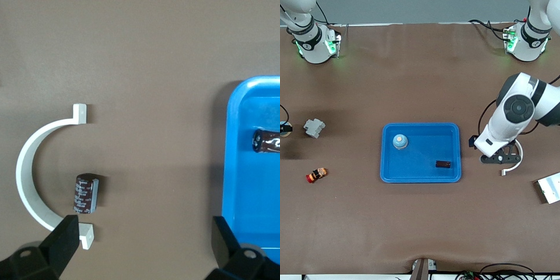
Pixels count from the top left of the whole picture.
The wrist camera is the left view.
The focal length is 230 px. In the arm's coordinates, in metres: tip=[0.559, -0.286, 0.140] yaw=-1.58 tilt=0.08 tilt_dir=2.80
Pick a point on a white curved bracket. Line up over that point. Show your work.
White curved bracket: at (28, 181)
Going straight down, the gripper lands at: (154, 169)
Offset right in the picture ~ -0.174 m
Offset up in the picture ~ -0.013 m
Picture right, in the arm's axes = (cos(yaw), sin(yaw)) = (cos(-1.58), sin(-1.58)) = (-0.009, -1.000)
Picture up, in the arm's axes = (-sin(yaw), cos(yaw)) = (1.000, -0.009)
Move = offset right * picture right + offset up * picture up = -0.174 * (-0.009, -1.000) + (-0.013) * (1.000, -0.009) = (-0.011, 0.174) m
Target = tip + move = (0.559, -0.286) + (-0.011, 0.174) = (0.548, -0.112) m
Length of the move = sqrt((-0.011)**2 + 0.174**2) = 0.174 m
Lined up before moving (within 0.02 m)? 0.174 >= 0.02, so no
